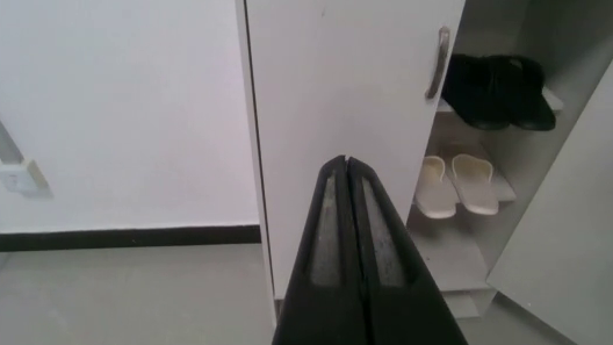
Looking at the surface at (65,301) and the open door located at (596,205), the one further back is the surface at (65,301).
